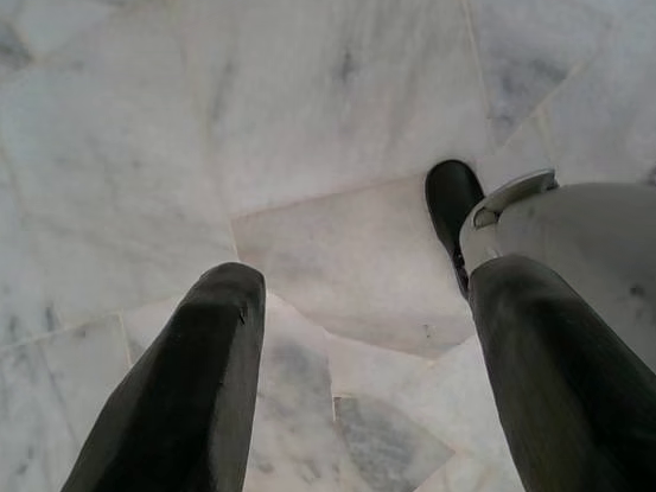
Depth estimate for pixel (431,481), please.

Approximately 69.3 cm.

what is distance of pixel (45,366) to the camera

Approximately 77.8 cm.

the depth at pixel (341,63)?

Approximately 61.1 cm.

quick check: pixel (569,345) or pixel (140,237) closer to cam?

Pixel (569,345).

Distance from pixel (533,491) to pixel (431,481)?

Approximately 70.2 cm.

Give me the direct distance from pixel (140,237) to pixel (45,366).

Approximately 28.4 cm.

Pixel (118,96): less than 27 cm from camera? (yes/no)

No.

